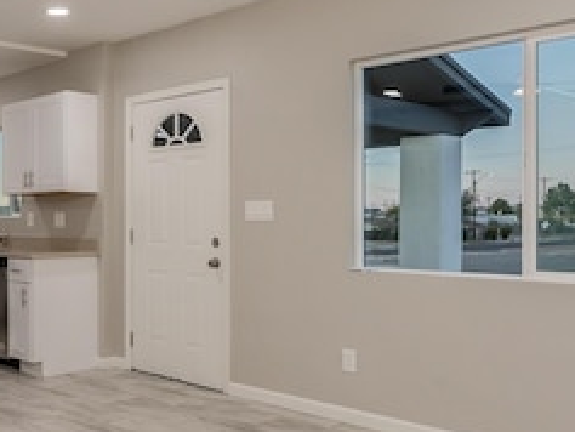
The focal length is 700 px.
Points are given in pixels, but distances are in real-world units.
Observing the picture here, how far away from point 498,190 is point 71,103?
3140mm

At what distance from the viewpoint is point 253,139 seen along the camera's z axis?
472 centimetres

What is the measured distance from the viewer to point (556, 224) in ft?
12.6

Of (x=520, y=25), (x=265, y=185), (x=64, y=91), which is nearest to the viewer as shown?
(x=520, y=25)

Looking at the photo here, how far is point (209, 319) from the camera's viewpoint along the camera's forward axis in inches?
194

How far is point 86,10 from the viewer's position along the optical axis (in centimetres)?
460

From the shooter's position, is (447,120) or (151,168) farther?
(151,168)

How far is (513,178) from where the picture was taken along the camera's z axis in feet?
13.1

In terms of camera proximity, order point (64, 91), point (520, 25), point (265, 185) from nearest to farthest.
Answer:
point (520, 25)
point (265, 185)
point (64, 91)

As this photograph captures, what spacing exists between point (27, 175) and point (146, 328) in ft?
5.43

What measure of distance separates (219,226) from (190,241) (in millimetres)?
295

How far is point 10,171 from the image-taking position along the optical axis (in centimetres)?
574

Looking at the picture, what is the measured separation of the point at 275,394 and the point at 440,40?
2310 millimetres

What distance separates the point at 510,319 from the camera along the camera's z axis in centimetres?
384

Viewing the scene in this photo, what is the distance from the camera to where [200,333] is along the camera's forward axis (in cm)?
498

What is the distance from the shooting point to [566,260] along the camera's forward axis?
380cm

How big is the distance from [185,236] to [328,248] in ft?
3.87

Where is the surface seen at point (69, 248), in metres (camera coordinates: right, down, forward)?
(-1.86, 0.28, 5.75)

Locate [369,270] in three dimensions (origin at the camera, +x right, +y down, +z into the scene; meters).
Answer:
(0.42, 0.31, 4.28)

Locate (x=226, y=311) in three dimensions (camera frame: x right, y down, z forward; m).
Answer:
(-0.44, 0.65, 4.84)

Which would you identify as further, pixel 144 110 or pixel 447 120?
pixel 144 110

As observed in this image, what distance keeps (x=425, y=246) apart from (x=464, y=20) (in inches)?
47.6

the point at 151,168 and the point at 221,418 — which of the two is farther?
the point at 151,168
